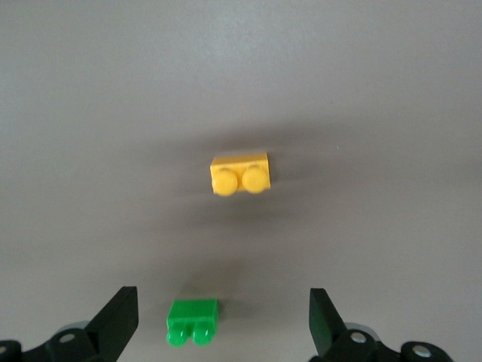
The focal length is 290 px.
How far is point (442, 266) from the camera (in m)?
0.39
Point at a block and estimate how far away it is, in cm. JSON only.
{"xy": [245, 173], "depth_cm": 30.5}
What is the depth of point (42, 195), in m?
0.36
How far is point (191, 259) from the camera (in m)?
0.39
